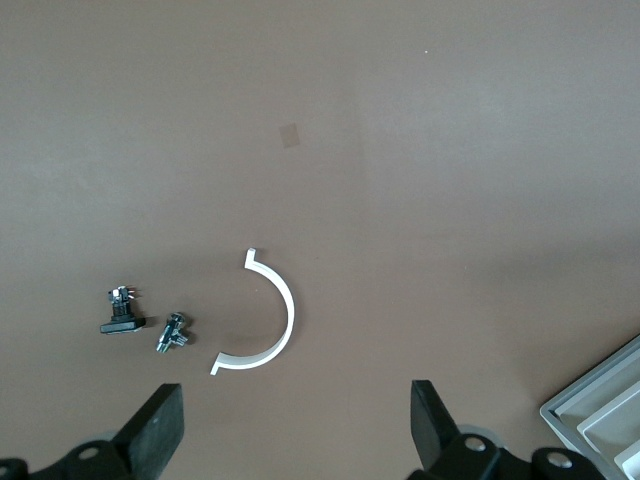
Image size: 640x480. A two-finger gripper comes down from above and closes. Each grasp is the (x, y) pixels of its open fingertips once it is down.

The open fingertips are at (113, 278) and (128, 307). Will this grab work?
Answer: No

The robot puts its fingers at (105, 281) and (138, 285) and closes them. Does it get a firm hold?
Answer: No

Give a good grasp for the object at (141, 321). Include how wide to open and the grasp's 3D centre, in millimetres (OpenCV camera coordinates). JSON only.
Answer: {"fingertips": [[96, 318], [154, 315]], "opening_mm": 85, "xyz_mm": [-286, 105, 557]}

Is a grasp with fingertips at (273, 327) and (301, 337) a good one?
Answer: Yes

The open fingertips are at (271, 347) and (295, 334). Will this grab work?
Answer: No

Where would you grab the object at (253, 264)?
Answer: [[278, 327], [298, 333]]

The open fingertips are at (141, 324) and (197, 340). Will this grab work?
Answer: No

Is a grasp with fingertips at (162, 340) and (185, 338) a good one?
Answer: No

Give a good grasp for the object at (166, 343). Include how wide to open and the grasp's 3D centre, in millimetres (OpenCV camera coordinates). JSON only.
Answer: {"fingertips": [[158, 321], [189, 347]], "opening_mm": 60, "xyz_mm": [-218, 133, 566]}

